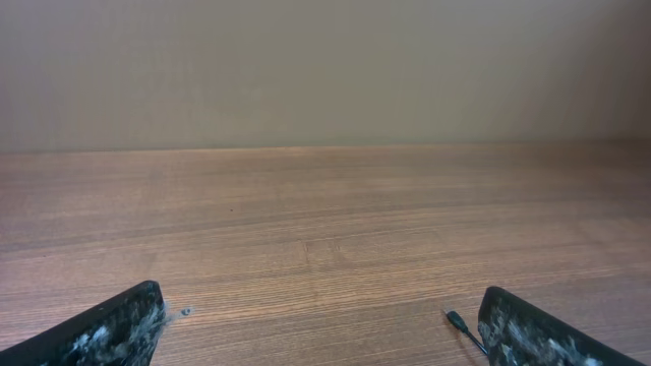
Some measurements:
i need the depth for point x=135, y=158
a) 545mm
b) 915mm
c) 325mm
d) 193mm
a
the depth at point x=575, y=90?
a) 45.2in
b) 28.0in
b
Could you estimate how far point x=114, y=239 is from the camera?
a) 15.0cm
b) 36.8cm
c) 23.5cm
b
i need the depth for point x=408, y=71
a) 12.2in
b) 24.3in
b
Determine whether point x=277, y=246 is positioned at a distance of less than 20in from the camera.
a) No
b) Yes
b
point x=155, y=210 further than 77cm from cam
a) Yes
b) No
b
